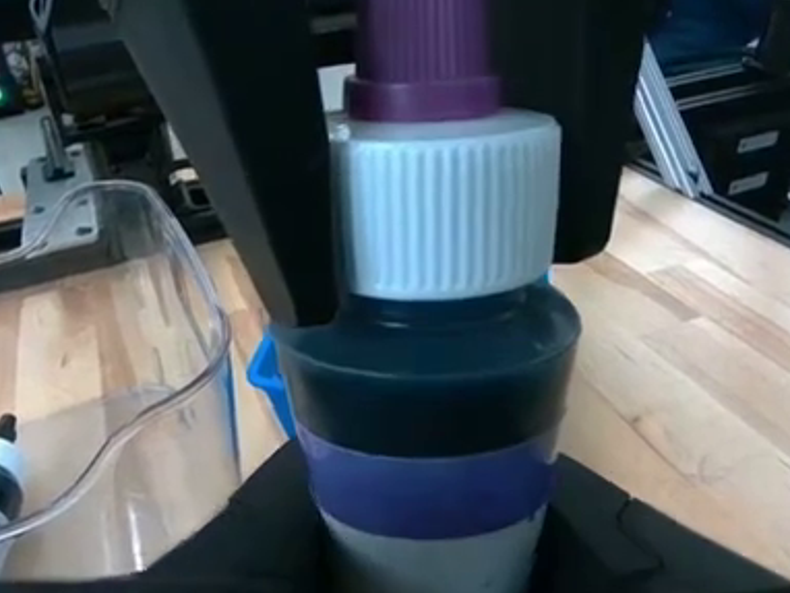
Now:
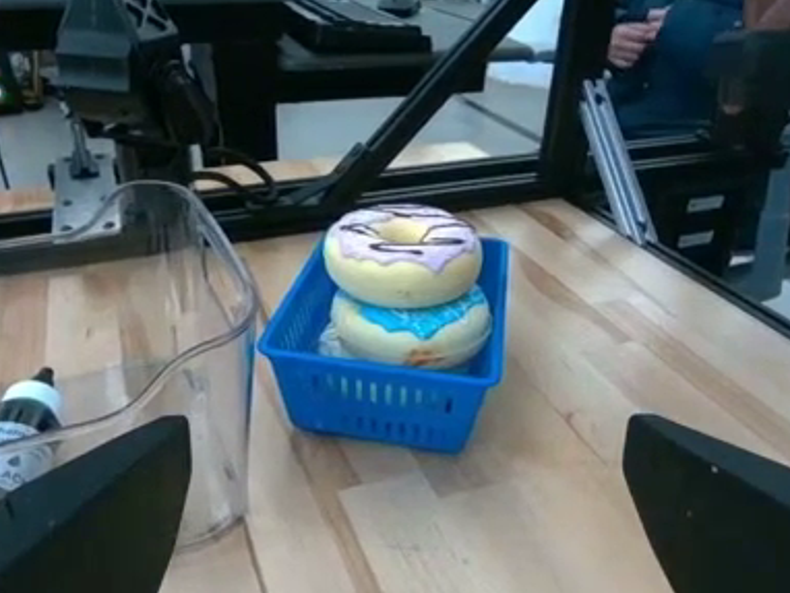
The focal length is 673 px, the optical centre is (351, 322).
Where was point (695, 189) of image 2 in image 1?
[745, 126]
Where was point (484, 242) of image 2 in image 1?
hidden
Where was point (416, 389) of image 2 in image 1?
hidden
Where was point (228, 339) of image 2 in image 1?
[197, 388]
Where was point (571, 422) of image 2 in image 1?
[639, 429]
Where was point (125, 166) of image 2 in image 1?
[95, 163]
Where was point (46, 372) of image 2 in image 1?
[7, 421]
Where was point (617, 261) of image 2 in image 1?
[667, 219]
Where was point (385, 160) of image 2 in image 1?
hidden
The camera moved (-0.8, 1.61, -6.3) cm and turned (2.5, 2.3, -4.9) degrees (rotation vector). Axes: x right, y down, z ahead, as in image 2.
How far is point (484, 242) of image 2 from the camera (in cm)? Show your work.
Match in image 1: hidden, so can't triangulate
Depth ≈ 41.0 cm
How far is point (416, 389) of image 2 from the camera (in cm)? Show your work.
Match in image 1: hidden, so can't triangulate
Depth ≈ 30.8 cm
